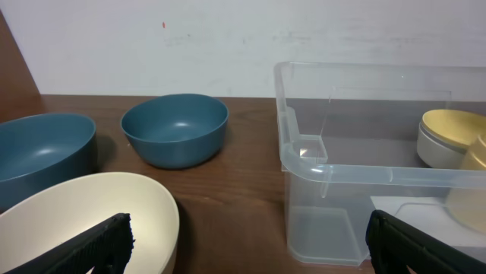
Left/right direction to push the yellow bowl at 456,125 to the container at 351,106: left.
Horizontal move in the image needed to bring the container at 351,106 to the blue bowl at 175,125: left.
